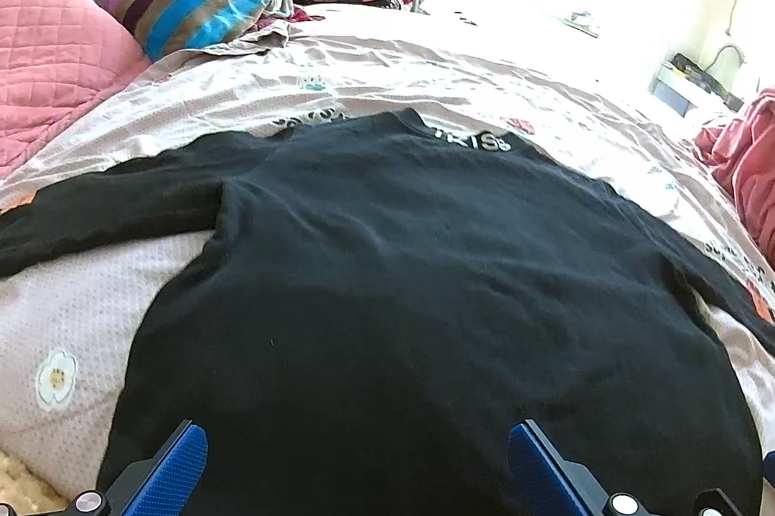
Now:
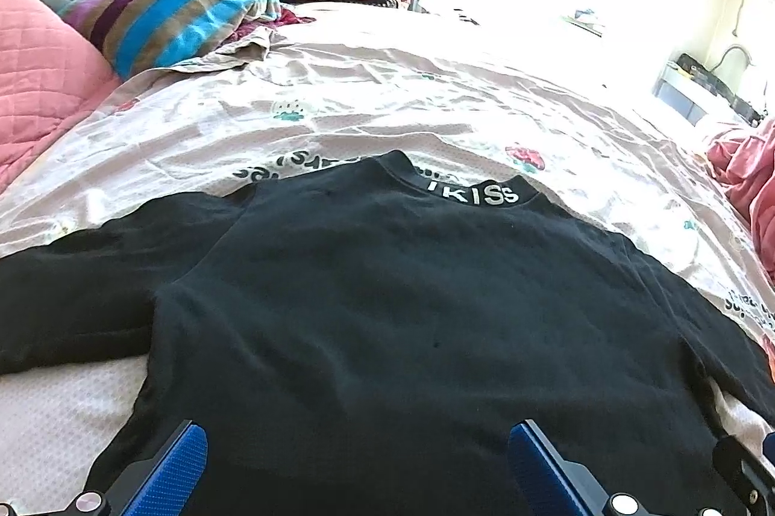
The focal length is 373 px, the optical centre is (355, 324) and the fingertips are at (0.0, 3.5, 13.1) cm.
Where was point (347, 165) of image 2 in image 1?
[368, 116]
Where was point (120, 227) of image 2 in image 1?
[176, 153]
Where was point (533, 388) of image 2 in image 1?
[528, 260]
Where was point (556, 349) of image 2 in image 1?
[547, 244]
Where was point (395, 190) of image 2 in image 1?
[407, 134]
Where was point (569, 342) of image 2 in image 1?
[558, 242]
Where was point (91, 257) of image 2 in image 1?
[151, 172]
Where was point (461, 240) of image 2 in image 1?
[462, 169]
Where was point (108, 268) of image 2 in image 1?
[171, 175]
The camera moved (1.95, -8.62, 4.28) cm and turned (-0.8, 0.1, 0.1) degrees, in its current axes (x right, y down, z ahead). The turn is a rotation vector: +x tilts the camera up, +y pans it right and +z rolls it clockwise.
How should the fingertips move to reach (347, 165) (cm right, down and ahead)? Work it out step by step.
Same point in image 1: (368, 116)
Lens distortion: too large to triangulate
Depth by eye ~ 30.3 cm
Right of the camera ~ -0.7 cm
Down from the camera ~ -13.9 cm
Offset = (right, down, depth) - fingertips = (-0.7, -13.9, 30.3) - (0.0, 3.5, 13.1) = (-0.7, -17.4, 17.2) cm
Would closing now pinch that exact spot? no
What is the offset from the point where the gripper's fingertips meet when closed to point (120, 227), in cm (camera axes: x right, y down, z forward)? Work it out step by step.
Same point in image 1: (176, 153)
Lens distortion: too large to triangulate
Depth by eye ~ 24.6 cm
Right of the camera ~ -18.6 cm
Down from the camera ~ -7.8 cm
Offset = (right, down, depth) - fingertips = (-18.6, -7.8, 24.6) - (0.0, 3.5, 13.1) = (-18.6, -11.3, 11.5) cm
Would closing now pinch that exact spot? no
